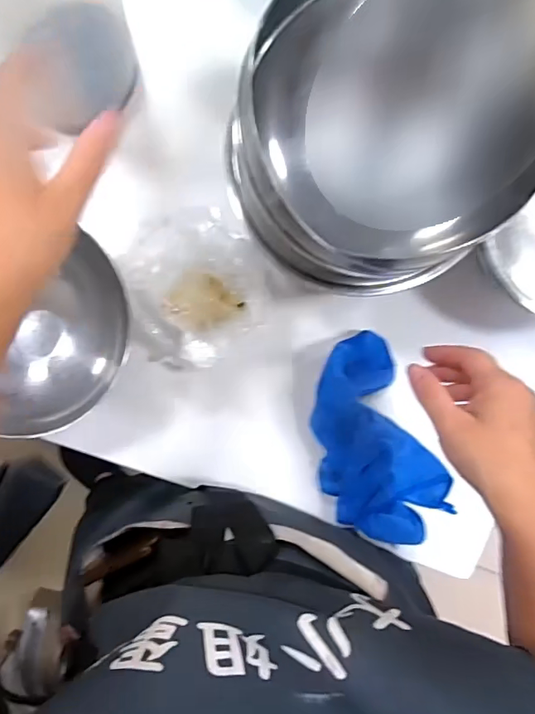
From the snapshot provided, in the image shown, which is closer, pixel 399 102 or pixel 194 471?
pixel 399 102

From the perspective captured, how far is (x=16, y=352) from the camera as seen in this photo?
0.486 m

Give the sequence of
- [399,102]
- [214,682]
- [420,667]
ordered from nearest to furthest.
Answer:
[214,682] < [420,667] < [399,102]

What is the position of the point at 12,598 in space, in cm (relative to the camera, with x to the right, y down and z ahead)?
(-73.7, 70.2, 124.6)

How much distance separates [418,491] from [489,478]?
0.188 m

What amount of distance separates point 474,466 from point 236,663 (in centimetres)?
21.0

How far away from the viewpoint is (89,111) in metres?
0.538

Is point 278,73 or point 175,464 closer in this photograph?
point 278,73

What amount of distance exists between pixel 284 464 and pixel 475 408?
0.698ft

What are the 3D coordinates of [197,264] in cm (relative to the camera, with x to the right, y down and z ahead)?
(-6.9, -7.5, 47.2)

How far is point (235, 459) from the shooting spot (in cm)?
51.3

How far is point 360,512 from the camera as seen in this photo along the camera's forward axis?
483mm

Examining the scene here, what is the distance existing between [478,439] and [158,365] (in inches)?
12.05

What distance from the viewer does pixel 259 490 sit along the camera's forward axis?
0.511m

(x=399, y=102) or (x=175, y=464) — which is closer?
(x=399, y=102)

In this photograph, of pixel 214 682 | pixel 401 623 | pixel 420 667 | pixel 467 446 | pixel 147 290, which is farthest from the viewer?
pixel 147 290

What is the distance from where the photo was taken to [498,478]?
33.9 cm

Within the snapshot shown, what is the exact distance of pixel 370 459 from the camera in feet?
1.573

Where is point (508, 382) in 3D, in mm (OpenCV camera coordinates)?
(155, 25, 363)

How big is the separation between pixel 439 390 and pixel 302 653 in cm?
21.2

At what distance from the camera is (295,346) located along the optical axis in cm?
53.1

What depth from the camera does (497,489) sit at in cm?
33.9

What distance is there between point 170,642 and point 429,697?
4.76 inches
